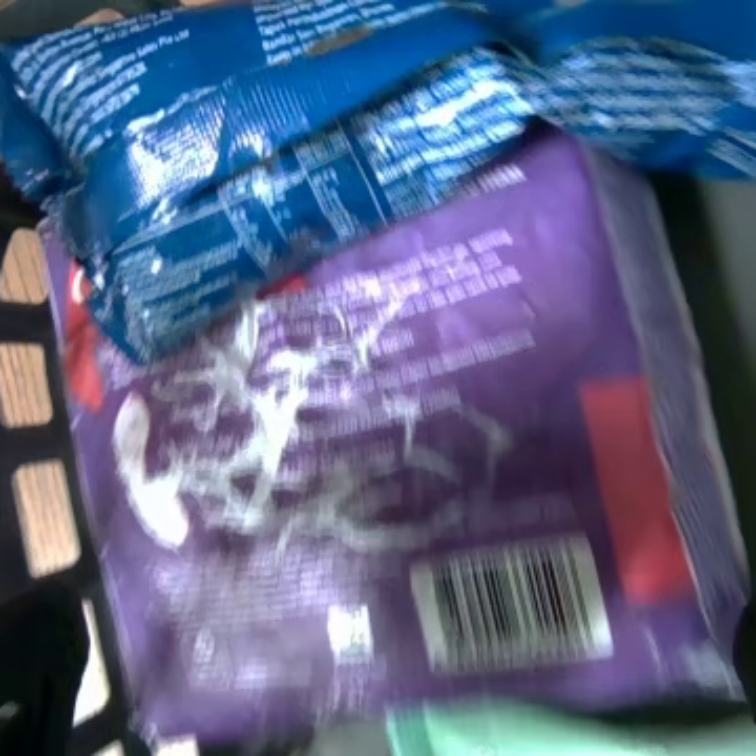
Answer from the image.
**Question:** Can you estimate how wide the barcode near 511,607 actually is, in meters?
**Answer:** 0.021 m

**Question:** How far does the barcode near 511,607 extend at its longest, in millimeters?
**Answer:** 32 mm

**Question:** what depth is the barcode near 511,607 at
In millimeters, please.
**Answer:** 117 mm

